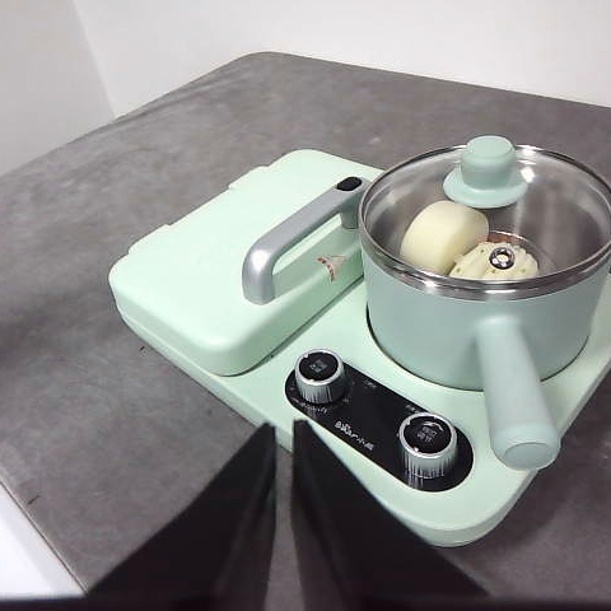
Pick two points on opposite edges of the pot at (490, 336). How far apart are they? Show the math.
Actual size ~ 14.5 cm
Edge pixels: (363, 262), (589, 325)
Size in the image = sqrt((589 - 363)**2 + (325 - 262)**2) = 235 px
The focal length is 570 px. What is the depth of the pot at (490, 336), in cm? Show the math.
Distance from the camera = focal length * actual size / size in the image = 570 * 14.5 / 235 = 35.2 cm
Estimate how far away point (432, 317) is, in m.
0.34
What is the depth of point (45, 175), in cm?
83.1
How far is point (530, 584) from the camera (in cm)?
33.3
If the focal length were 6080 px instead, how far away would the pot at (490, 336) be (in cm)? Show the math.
Distance from the camera = focal length * actual size / size in the image = 6080 * 14.5 / 235 = 375.1 cm
